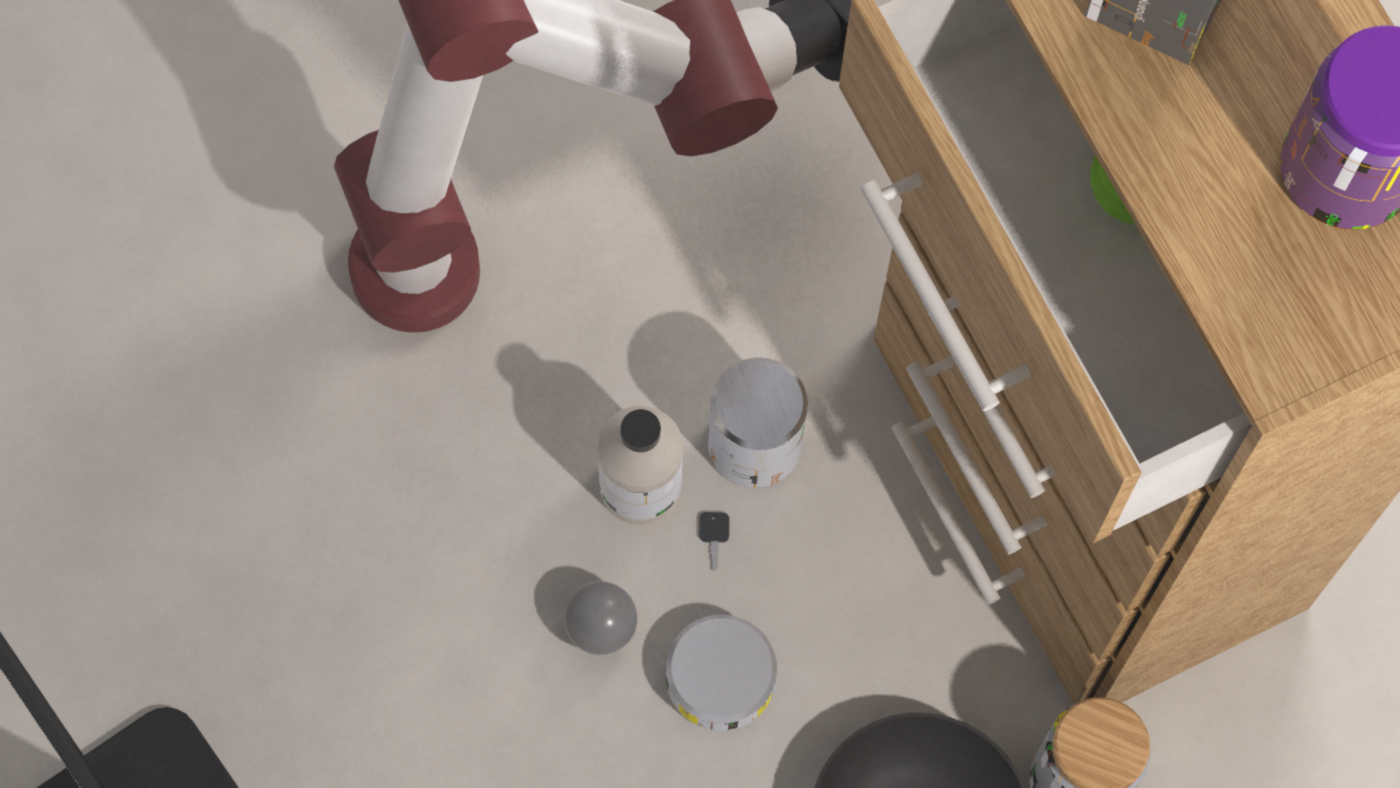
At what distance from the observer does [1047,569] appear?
2466 mm

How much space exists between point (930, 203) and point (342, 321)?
77.8cm

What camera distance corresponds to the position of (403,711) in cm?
256.7

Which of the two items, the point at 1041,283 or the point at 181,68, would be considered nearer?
the point at 1041,283

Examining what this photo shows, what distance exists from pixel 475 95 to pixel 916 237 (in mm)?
331

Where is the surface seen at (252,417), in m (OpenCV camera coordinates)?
(-0.354, 0.019, 2.639)

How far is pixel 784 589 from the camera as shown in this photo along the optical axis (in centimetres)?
260.3

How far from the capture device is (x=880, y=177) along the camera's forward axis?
106.78 inches

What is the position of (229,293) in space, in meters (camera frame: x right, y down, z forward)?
(-0.376, -0.080, 2.671)

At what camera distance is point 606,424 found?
253.1 cm

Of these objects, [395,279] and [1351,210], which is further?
[395,279]

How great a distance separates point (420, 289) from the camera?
2629 mm

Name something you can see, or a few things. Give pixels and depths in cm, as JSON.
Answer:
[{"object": "can", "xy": [757, 422], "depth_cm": 253.0}, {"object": "key", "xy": [714, 532], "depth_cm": 261.3}]

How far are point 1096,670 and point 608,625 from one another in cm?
37.0

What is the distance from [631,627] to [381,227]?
14.20 inches

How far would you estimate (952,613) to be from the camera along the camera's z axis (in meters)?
2.600

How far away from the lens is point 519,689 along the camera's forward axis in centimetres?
257.5
